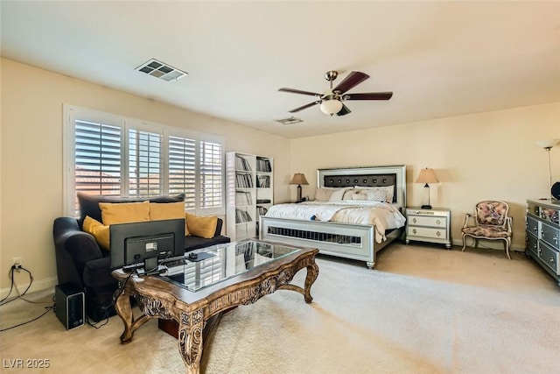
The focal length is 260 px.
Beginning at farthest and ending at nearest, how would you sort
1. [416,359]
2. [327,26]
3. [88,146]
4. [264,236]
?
1. [264,236]
2. [88,146]
3. [327,26]
4. [416,359]

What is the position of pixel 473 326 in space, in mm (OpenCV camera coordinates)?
(1575, 1131, 2084)

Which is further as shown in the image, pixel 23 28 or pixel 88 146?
pixel 88 146

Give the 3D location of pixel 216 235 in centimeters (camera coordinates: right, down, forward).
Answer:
(-82, 62, 329)

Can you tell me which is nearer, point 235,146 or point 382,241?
point 382,241

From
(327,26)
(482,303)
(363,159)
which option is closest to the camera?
(327,26)

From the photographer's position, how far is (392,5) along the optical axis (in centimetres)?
184

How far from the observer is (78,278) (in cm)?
216

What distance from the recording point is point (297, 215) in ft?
13.9

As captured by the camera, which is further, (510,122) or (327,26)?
(510,122)

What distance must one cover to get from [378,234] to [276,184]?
3242 mm

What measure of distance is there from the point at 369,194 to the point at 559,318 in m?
3.21

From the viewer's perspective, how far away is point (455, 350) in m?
1.77

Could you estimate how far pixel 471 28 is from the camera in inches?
83.5

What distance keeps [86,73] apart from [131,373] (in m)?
3.10

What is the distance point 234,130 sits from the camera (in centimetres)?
528

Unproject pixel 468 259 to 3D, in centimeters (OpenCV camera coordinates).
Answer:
(289, 111, 392)

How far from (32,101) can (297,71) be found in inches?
115

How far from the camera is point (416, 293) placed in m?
2.71

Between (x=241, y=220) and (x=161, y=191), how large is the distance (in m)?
1.68

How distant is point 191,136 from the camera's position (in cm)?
442

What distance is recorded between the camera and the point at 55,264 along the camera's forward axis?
2.94 meters

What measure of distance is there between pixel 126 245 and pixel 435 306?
2.70m
